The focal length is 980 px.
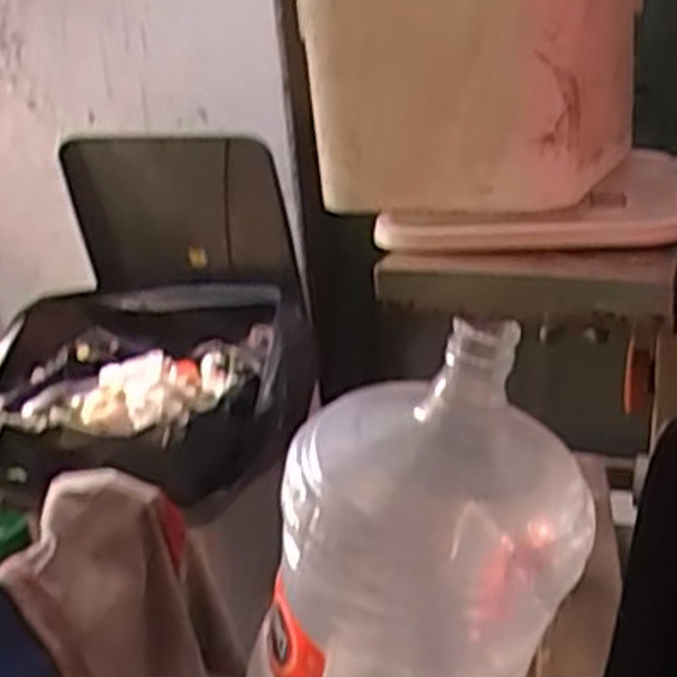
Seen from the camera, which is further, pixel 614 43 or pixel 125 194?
pixel 125 194

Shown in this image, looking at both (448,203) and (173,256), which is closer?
(448,203)

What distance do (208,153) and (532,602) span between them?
1.05 m

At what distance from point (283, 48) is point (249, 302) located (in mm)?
435

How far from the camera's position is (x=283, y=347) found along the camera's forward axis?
5.859 feet

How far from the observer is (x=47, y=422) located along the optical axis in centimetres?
159.9

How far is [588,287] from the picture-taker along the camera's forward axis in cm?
49.7

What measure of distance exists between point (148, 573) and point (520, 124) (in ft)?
1.97

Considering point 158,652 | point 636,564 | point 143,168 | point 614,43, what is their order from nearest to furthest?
point 636,564
point 614,43
point 158,652
point 143,168

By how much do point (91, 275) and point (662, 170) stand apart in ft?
4.26

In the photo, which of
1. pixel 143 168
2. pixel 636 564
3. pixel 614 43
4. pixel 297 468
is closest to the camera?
pixel 636 564

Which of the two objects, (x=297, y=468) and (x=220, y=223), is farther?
(x=220, y=223)

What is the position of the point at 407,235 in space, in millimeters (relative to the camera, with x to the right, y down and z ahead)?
(40, -59, 565)

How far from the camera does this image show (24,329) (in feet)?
5.87

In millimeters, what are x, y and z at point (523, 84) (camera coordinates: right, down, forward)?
(106, -145, 553)

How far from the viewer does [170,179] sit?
1709 mm

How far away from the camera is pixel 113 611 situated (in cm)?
94.6

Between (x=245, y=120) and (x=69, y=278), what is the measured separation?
463mm

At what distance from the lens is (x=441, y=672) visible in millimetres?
839

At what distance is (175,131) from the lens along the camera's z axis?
5.532ft

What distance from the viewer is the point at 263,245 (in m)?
1.75

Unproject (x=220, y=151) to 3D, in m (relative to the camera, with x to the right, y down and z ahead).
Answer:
(-0.190, -0.304, 1.629)

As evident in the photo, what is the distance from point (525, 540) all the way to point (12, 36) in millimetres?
1425
